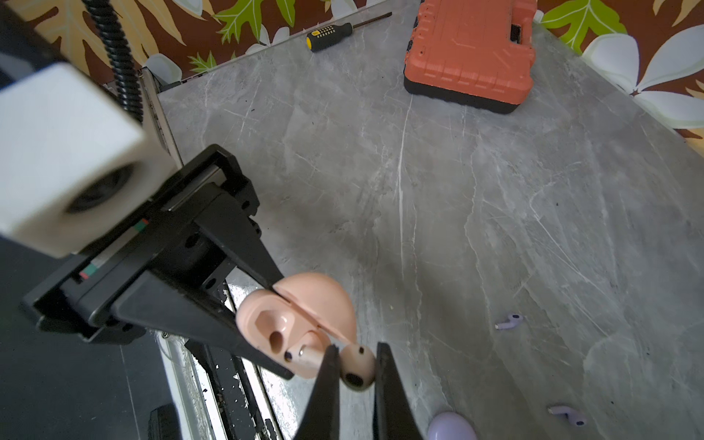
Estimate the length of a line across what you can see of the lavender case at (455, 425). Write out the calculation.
Actual span ~ 4.1 cm
Edges: (429, 425), (470, 425)
Apparent span = 470 - 429 = 41 px
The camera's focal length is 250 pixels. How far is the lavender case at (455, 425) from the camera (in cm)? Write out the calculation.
Depth = focal length * actual span / apparent span = 250 * 4.1 / 41 = 25.0 cm
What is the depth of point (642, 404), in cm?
27.1
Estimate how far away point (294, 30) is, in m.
0.539
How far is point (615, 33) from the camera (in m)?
0.438
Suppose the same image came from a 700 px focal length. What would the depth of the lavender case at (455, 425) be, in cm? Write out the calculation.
Depth = focal length * actual span / apparent span = 700 * 4.1 / 41 = 70.0 cm
